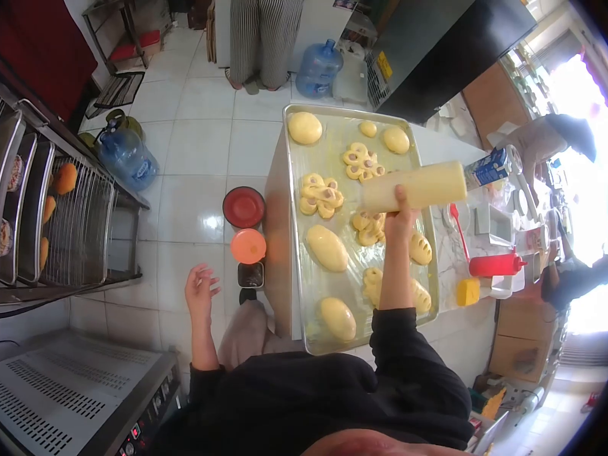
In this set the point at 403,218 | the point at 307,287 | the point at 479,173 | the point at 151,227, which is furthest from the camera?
the point at 151,227

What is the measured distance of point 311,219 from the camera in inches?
20.36

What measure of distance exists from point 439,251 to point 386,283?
306 mm

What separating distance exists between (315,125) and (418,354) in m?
0.52

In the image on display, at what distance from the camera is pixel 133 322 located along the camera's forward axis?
988 mm

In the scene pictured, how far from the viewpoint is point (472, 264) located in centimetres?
64.3

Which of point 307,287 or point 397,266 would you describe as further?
point 307,287

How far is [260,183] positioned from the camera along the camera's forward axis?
1.32 metres

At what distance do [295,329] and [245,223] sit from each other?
0.77 meters

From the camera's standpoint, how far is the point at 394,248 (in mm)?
400

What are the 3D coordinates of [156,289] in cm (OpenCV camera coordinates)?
(-80.2, 34.6, 106.2)

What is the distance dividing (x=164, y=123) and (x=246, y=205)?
817 mm

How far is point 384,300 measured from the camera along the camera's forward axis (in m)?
0.42

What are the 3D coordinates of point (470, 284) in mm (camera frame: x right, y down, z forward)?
(518, 175, 571)

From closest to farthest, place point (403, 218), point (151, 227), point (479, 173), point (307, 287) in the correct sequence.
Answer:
point (403, 218)
point (307, 287)
point (479, 173)
point (151, 227)

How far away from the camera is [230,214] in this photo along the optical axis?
110.3 centimetres

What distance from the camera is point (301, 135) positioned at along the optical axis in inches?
20.45

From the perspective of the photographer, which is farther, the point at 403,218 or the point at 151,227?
the point at 151,227

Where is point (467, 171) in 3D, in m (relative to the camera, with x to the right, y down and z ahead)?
(0.569, -0.188, 0.646)

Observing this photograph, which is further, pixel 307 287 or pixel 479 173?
pixel 479 173

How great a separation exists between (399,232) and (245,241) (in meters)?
0.70

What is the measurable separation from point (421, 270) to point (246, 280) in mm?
838

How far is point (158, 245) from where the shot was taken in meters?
1.11
